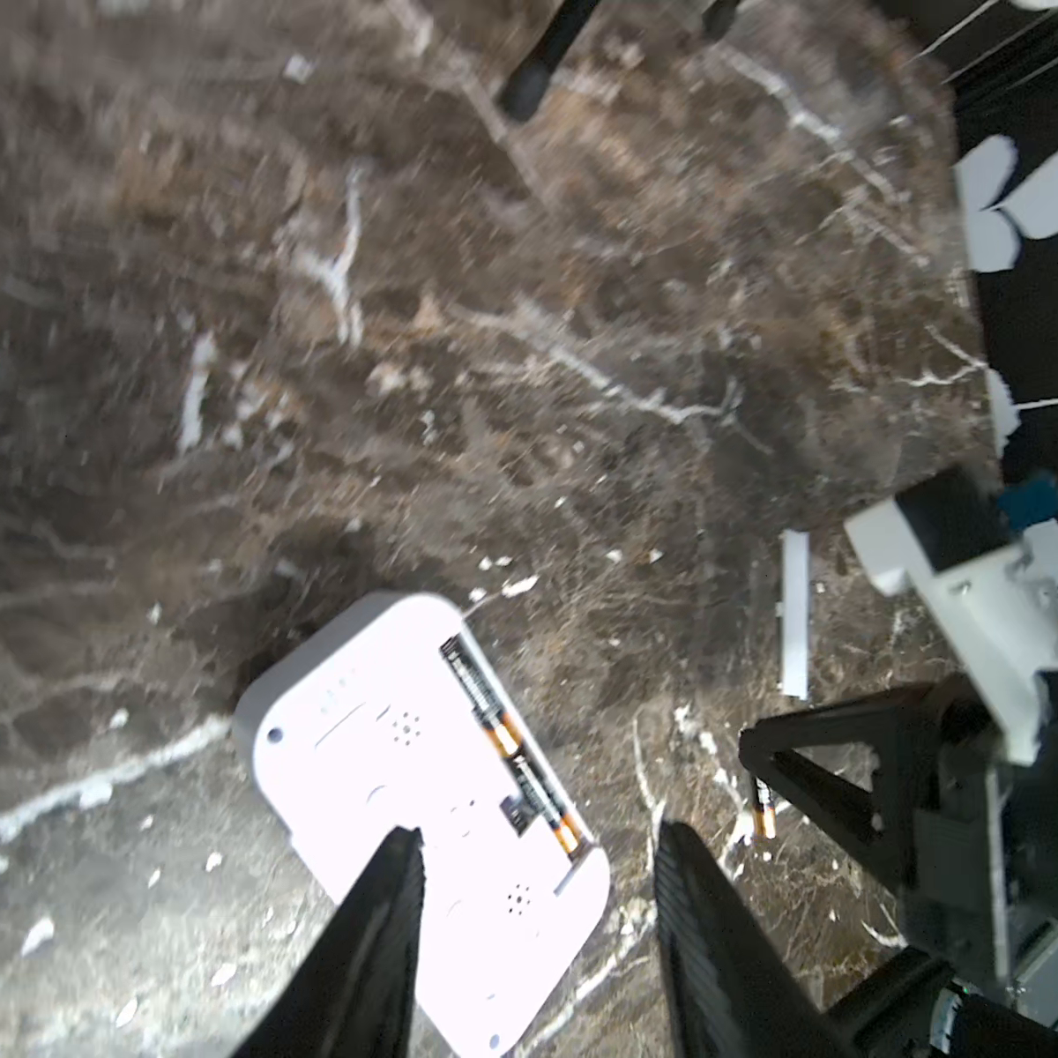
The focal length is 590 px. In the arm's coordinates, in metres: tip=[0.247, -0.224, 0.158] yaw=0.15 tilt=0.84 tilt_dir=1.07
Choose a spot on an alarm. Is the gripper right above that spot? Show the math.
Alarm: at (397, 761)
Going straight down, the gripper lands at: (344, 743)
Offset right in the picture ≈ 0.016 m
Offset up in the picture ≈ -0.006 m
Picture right, in the arm's axes = (cos(yaw), sin(yaw)) = (cos(0.15), sin(0.15)) = (0.989, 0.149)
Picture up, in the arm's axes = (-sin(yaw), cos(yaw)) = (-0.149, 0.989)
Move = offset right · picture right + offset up · picture up = 0.016 · (0.989, 0.149) + (-0.006) · (-0.149, 0.989) = (0.017, -0.004) m
Target = tip + move = (0.247, -0.224) + (0.017, -0.004) = (0.264, -0.228) m
Distance to move = √(0.017² + (-0.004)²) = 0.017 m
Lined up (within 0.02 m)? 0.017 < 0.02, so yes
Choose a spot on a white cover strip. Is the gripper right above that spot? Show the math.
White cover strip: at (793, 614)
Going straight down, the gripper lands at: (344, 743)
Offset right in the picture ≈ 0.291 m
Offset up in the picture ≈ 0.037 m
Picture right, in the arm's axes = (cos(yaw), sin(yaw)) = (cos(0.15), sin(0.15)) = (0.989, 0.149)
Picture up, in the arm's axes = (-sin(yaw), cos(yaw)) = (-0.149, 0.989)
Move = offset right · picture right + offset up · picture up = 0.291 · (0.989, 0.149) + 0.037 · (-0.149, 0.989) = (0.282, 0.080) m
Target = tip + move = (0.247, -0.224) + (0.282, 0.080) = (0.529, -0.144) m
Distance to move = √(0.282² + 0.080²) = 0.293 m
Lined up (within 0.02 m)? 0.293 ≥ 0.02, so no
